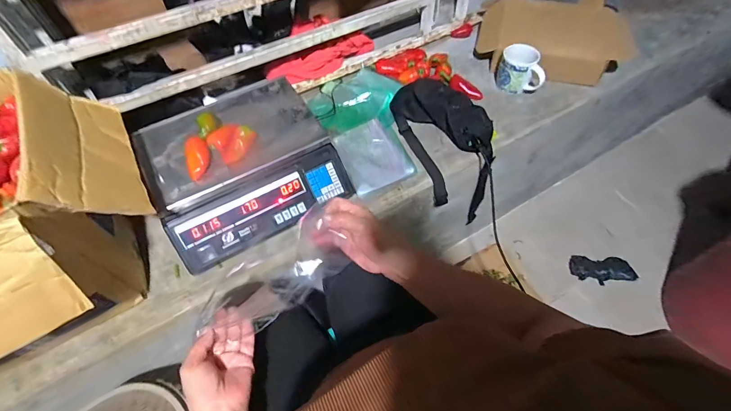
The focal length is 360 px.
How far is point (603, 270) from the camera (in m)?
1.070
